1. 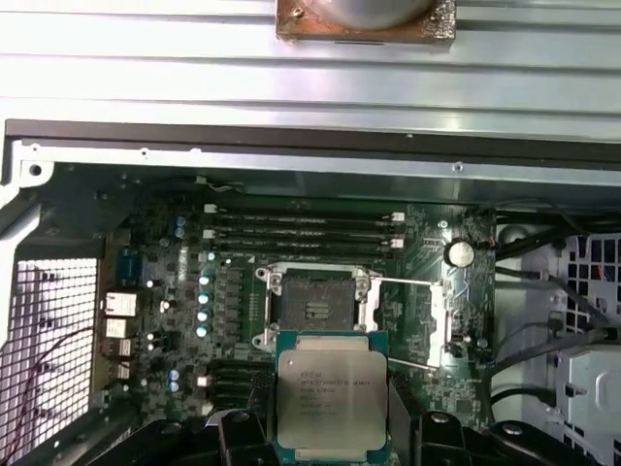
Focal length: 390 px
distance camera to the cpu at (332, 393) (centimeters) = 14.9
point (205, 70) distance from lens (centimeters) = 34.4
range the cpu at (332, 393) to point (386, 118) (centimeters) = 26.0
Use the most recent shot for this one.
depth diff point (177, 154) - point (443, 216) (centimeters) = -14.4
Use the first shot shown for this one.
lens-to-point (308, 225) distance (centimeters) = 31.4
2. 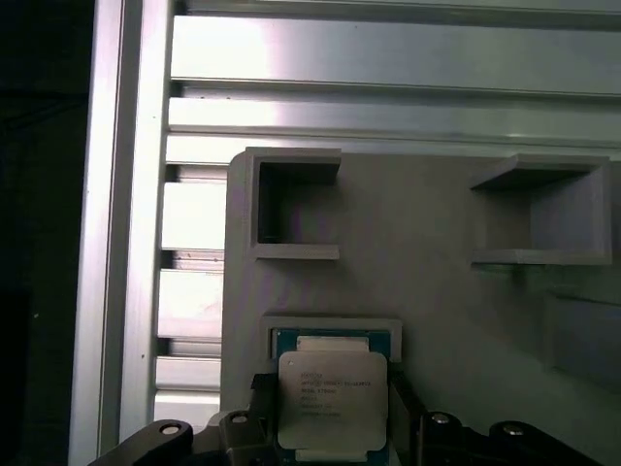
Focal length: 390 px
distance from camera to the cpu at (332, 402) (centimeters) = 14.8
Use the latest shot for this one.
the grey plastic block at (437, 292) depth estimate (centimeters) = 16.9
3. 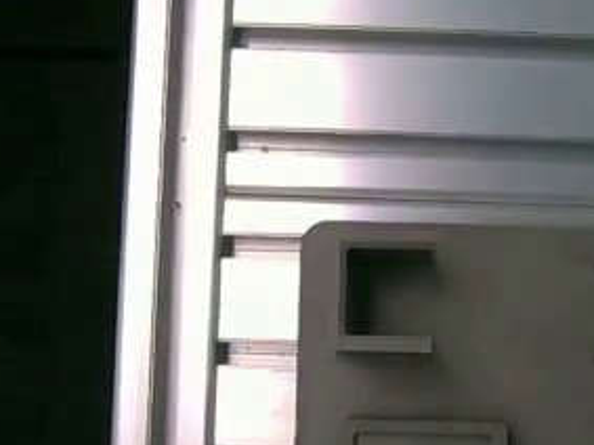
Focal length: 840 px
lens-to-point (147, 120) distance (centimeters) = 32.9
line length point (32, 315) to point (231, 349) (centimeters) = 95.3
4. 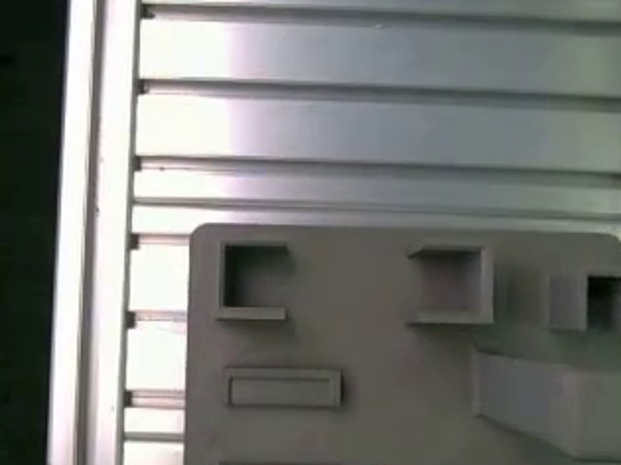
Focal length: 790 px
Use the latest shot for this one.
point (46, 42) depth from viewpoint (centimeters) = 125.4
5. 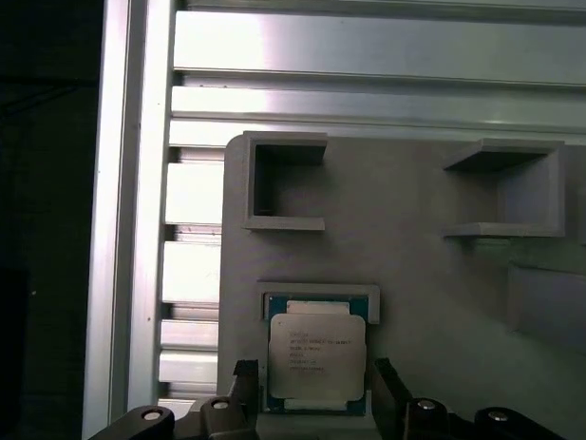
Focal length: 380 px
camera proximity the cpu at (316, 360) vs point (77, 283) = cpu at (316, 360)
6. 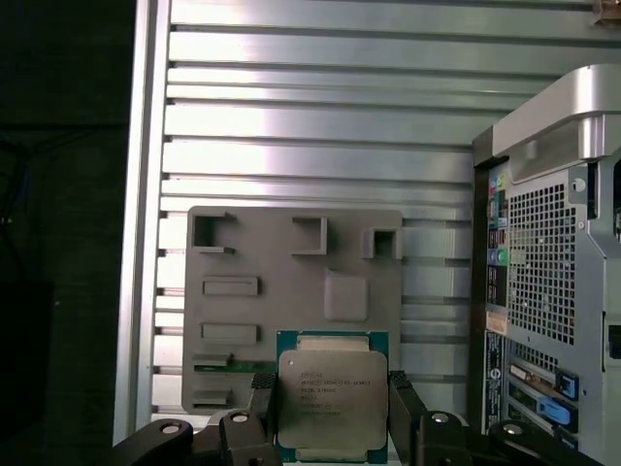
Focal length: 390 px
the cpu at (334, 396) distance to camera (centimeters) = 14.9
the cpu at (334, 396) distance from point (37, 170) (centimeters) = 145.2
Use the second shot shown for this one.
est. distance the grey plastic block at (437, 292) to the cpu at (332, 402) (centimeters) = 6.5
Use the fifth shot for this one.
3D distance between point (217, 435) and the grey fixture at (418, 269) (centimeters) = 12.6
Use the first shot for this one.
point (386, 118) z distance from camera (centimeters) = 34.0
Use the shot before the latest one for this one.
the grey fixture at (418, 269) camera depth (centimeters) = 18.4
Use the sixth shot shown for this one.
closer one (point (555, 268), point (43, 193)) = point (555, 268)
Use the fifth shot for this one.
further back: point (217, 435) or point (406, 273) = point (406, 273)
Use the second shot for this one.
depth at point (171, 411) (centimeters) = 17.4
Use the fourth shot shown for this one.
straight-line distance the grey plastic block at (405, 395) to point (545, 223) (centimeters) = 11.4
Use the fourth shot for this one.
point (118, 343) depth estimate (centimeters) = 38.9
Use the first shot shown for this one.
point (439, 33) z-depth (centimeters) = 33.1
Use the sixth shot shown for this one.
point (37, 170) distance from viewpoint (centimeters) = 125.3
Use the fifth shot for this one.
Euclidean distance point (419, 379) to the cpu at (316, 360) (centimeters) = 5.5
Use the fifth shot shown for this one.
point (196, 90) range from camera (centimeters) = 19.7
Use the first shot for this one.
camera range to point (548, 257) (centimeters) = 32.7
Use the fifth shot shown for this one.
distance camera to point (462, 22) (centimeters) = 19.7
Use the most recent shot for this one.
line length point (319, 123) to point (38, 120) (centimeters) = 127.4
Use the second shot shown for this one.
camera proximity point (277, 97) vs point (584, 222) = point (584, 222)
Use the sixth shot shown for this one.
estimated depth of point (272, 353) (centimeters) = 38.7
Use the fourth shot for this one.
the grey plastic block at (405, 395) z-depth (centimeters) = 38.9
